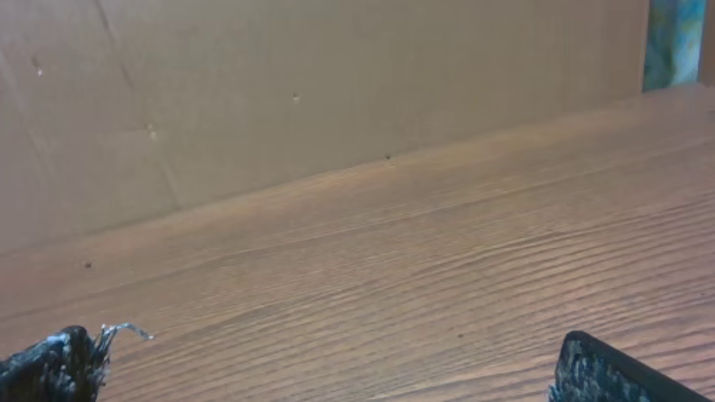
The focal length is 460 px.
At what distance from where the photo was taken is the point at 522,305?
352 millimetres

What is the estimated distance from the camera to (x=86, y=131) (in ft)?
1.89

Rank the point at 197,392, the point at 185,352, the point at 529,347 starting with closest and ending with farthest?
the point at 529,347 < the point at 197,392 < the point at 185,352

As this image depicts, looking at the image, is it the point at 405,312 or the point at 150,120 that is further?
the point at 150,120

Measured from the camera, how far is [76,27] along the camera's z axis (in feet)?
1.72

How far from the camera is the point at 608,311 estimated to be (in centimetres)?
33.1

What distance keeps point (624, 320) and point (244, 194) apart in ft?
1.53

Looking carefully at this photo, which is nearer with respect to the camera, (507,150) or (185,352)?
(185,352)

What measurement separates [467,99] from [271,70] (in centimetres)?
26.4

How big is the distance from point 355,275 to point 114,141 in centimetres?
38.4

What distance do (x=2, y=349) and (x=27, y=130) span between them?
0.921 feet

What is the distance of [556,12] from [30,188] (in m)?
0.73

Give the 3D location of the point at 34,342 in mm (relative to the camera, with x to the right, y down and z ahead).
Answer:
(-312, 137, 433)

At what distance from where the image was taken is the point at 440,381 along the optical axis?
12.13 inches

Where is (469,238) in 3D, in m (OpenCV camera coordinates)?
(0.104, 0.035, 0.440)

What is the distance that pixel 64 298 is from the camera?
49.2 centimetres

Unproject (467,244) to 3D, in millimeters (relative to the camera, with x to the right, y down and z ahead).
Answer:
(101, 39, 431)

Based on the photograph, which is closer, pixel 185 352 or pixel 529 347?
pixel 529 347

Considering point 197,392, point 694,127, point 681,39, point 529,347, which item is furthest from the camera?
point 681,39

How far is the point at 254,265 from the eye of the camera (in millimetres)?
472

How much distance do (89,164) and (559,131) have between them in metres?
0.62

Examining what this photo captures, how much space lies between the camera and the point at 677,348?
29.5 cm

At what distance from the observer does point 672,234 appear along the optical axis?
38.7cm
